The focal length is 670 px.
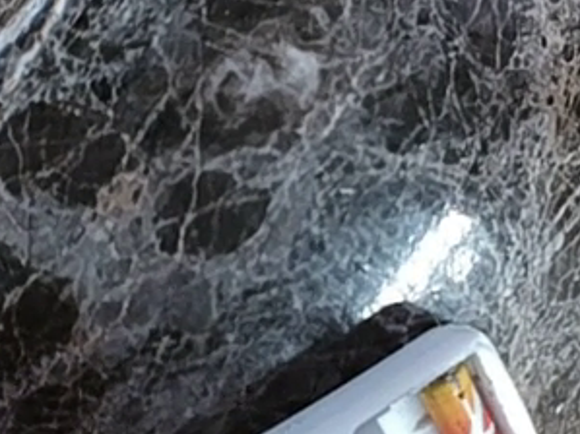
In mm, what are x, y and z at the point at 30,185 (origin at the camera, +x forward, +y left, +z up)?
(101, 42, 4)

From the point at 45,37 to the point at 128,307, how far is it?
1.82 inches

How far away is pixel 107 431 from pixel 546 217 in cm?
9.7

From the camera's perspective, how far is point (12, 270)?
0.10 m

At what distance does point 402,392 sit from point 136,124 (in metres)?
0.07

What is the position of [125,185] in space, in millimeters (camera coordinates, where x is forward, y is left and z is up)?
(106, 27, 5)

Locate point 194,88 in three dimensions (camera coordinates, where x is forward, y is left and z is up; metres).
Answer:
(0.108, 0.016, 0.021)

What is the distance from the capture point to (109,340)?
108mm

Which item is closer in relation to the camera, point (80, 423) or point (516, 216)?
point (80, 423)

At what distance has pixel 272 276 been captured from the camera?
4.59 inches

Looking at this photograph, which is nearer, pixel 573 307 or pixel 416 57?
pixel 416 57

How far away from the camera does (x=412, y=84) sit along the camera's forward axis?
4.78 inches

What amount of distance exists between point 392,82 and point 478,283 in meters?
0.04

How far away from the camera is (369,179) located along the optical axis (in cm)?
12.1

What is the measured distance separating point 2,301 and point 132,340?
2.3 cm

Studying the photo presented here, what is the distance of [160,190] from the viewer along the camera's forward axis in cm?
10.8

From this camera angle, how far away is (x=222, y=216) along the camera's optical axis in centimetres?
11.2

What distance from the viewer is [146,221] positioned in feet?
0.35

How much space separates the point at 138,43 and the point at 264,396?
0.07m

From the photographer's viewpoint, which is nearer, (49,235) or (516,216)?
(49,235)

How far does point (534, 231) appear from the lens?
135 mm
